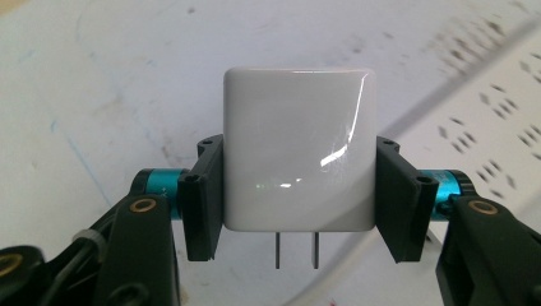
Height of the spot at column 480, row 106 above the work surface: 0.028 m
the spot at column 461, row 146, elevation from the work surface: 0.028 m
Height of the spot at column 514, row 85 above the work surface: 0.028 m
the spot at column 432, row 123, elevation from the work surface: 0.028 m
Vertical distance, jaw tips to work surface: 0.102 m
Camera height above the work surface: 0.214 m
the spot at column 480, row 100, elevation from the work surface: 0.028 m
